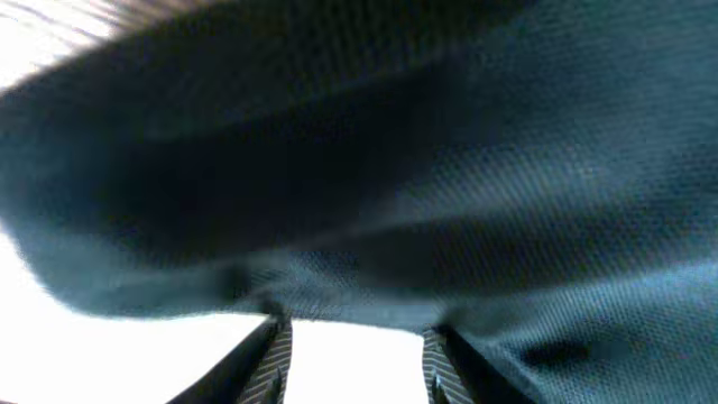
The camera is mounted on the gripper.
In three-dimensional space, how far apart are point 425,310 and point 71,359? 133 mm.
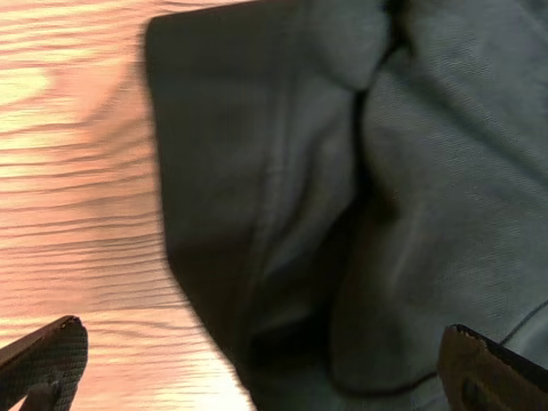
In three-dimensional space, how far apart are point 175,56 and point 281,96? 49 mm.
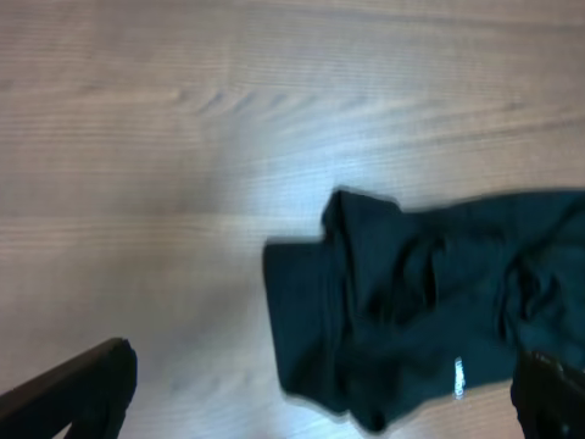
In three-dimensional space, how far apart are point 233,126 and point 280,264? 144 mm.
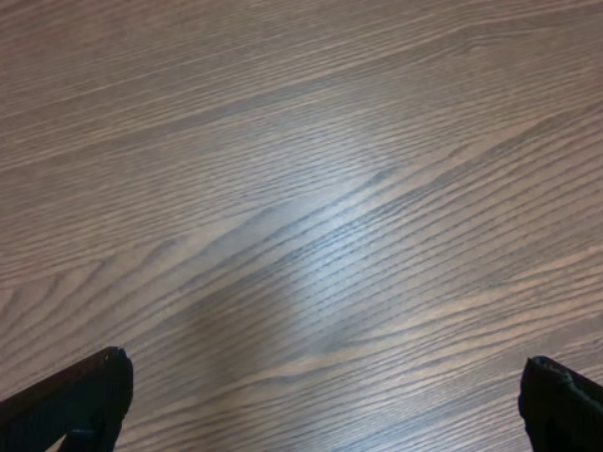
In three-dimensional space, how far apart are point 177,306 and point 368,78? 244 mm.
